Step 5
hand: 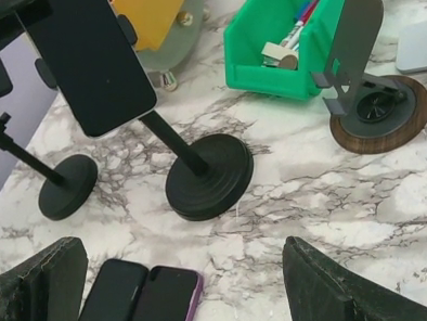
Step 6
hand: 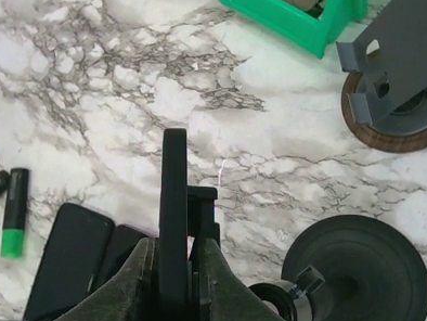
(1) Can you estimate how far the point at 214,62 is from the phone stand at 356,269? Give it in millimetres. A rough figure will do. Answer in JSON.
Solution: {"answer_mm": 239}
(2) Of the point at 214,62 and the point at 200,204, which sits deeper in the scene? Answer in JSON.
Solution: {"answer": "point at 214,62"}
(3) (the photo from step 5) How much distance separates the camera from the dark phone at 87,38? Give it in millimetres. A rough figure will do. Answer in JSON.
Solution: {"answer_mm": 348}
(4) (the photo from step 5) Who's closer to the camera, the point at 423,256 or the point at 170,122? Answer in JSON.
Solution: {"answer": "point at 423,256"}
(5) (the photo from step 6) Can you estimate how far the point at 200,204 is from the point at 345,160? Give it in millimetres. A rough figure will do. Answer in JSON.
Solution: {"answer_mm": 226}
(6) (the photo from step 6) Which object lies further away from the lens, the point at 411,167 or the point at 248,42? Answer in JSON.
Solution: {"answer": "point at 248,42"}
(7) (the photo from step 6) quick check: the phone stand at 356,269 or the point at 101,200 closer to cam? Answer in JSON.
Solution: {"answer": "phone stand at 356,269"}
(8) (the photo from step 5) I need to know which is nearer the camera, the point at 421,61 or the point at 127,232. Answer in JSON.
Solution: {"answer": "point at 421,61"}
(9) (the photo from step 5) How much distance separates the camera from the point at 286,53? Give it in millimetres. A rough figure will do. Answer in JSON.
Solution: {"answer_mm": 502}
